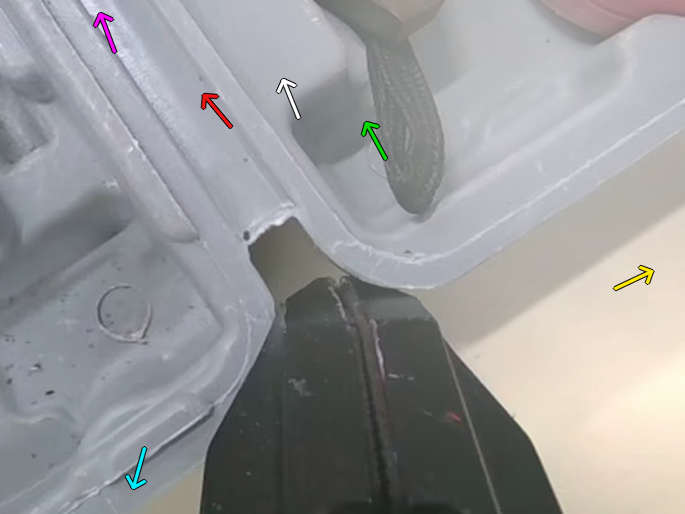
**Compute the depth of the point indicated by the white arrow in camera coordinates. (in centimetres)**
About 9.1cm

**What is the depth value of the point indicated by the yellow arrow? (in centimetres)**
About 11.1cm

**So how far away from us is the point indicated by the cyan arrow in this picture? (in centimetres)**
About 8.4cm

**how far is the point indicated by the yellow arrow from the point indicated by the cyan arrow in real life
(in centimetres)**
About 8.4cm

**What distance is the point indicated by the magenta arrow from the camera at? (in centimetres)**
About 8.9cm

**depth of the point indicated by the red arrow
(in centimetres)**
About 8.8cm

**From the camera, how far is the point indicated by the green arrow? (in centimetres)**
About 10.5cm

